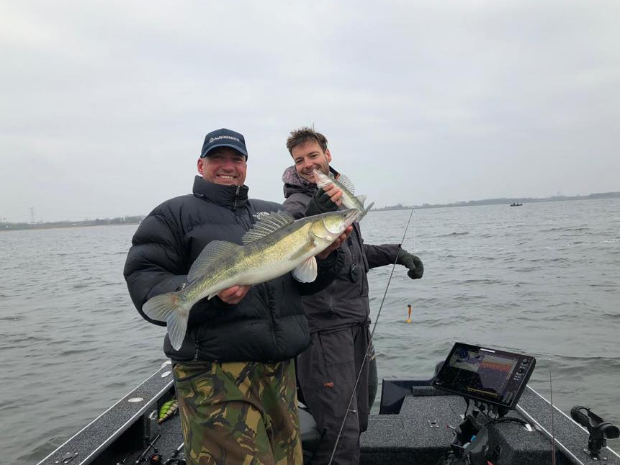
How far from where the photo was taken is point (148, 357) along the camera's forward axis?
1115 centimetres

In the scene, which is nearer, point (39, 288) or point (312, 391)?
point (312, 391)

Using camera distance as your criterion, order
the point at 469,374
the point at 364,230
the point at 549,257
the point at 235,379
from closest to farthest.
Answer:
1. the point at 235,379
2. the point at 469,374
3. the point at 549,257
4. the point at 364,230

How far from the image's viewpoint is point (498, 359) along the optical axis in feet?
13.9

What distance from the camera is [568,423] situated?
156 inches

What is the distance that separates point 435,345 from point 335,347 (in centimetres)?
725

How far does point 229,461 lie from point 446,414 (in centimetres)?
276

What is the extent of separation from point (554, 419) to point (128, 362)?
30.5ft

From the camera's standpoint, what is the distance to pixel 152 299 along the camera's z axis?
2.54 m

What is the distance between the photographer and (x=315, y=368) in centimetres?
363

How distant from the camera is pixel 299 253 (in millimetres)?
2775

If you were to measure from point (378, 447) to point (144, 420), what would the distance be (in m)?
2.02

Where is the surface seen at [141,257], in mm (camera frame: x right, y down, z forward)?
(-964, 142, 2759)

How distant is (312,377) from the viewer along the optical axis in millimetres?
3622

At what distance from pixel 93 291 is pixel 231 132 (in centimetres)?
1930

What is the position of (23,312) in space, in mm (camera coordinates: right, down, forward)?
(-9803, 2746, 16610)

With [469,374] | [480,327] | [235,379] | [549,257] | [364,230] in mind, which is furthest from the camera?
[364,230]

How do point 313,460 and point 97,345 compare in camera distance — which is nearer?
point 313,460

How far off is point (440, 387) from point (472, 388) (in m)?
0.29

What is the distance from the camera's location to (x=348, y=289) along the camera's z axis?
12.6ft

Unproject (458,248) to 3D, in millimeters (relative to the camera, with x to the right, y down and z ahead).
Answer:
(8542, 931, 27258)

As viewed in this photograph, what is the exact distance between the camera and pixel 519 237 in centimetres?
3185
